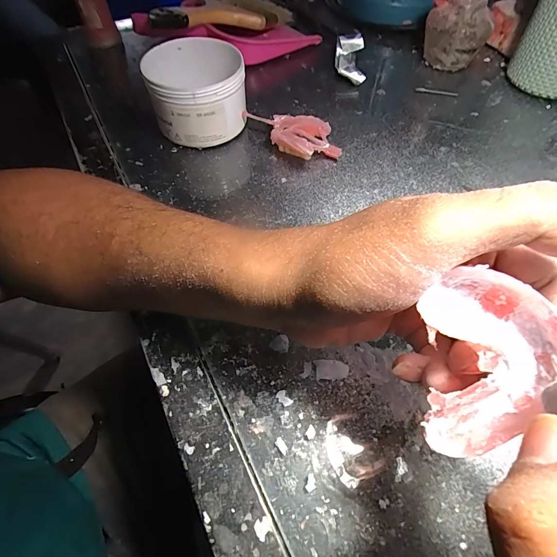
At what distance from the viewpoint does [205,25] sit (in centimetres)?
41.4

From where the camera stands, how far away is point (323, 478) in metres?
0.193

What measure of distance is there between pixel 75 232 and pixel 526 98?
482mm

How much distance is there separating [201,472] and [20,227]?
0.584 ft

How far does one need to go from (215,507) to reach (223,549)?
19 mm

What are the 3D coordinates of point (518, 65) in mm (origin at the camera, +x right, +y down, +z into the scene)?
(275, -243, 395)

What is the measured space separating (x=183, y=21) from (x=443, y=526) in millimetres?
494

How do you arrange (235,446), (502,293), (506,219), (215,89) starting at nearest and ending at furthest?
1. (506,219)
2. (502,293)
3. (235,446)
4. (215,89)

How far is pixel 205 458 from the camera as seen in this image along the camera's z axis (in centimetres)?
19.9

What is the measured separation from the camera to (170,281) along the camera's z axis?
171mm

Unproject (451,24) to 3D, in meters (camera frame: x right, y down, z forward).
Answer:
(0.194, -0.284, 0.387)

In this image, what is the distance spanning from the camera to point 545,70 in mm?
371

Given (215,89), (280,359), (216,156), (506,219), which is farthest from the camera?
(216,156)

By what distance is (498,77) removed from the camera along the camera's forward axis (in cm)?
42.0

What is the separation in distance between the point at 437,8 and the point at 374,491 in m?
0.492

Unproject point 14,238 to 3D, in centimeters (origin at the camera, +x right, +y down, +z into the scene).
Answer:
(-15.7, -2.4, 20.6)

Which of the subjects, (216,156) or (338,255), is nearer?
(338,255)

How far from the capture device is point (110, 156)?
0.343 m

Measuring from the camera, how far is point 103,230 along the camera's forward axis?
0.189 m

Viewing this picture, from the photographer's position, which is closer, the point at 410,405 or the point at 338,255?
the point at 338,255

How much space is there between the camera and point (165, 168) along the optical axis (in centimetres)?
33.3

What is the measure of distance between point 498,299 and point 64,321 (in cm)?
118.9

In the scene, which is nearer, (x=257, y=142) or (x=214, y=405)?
(x=214, y=405)
